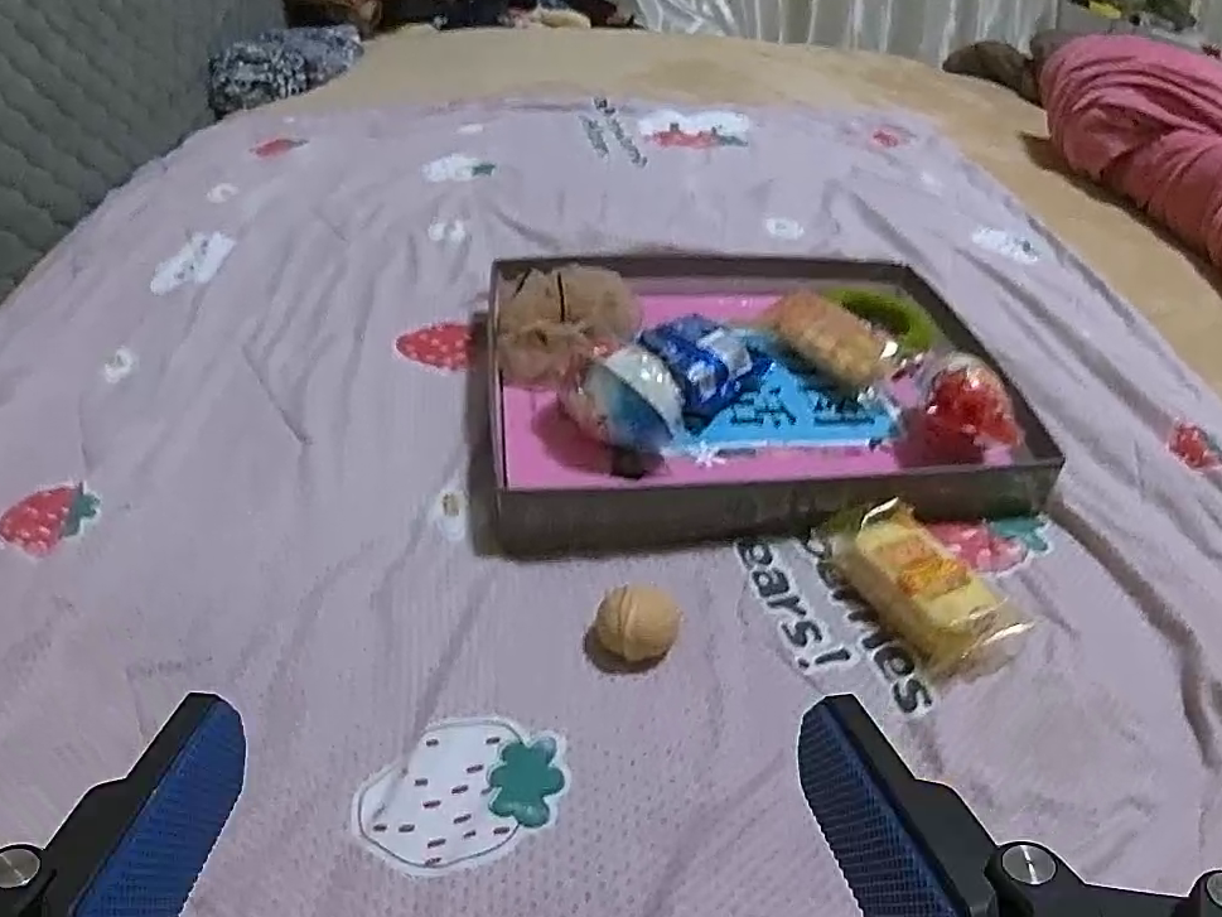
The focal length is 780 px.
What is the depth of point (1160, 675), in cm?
26.1
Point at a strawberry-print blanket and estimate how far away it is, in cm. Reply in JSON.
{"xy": [315, 434], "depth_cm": 40.8}
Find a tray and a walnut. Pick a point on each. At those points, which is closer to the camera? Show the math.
Tray: at (769, 503), depth ≈ 34.7 cm
Walnut: at (637, 626), depth ≈ 29.1 cm
Depths: 29.1 < 34.7
Closer to the camera: walnut
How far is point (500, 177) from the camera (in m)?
0.671
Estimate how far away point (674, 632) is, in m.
0.299
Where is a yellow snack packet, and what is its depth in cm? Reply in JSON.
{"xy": [921, 585], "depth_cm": 29.0}
